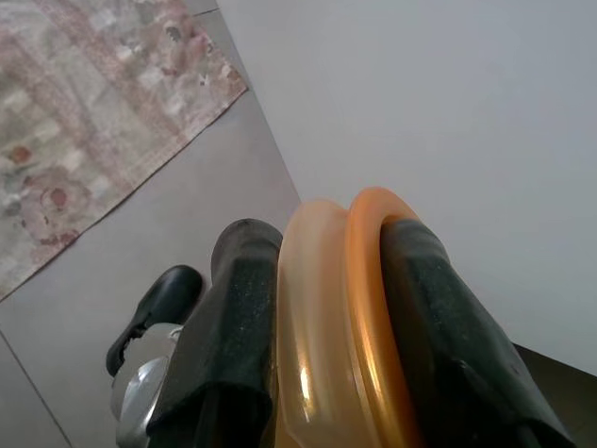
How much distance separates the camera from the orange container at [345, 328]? I'd estimate 6.7 cm.
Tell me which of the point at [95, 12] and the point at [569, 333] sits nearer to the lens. The point at [569, 333], by the look of it.
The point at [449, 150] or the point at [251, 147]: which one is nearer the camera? The nearer one is the point at [449, 150].
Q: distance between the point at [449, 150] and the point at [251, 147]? Best guess: 41.6 cm.
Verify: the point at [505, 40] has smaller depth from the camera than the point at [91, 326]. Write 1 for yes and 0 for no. 1
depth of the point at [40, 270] Its depth is about 57.7 cm.
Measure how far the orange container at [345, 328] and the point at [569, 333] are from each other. Best guess: 30.0 cm.
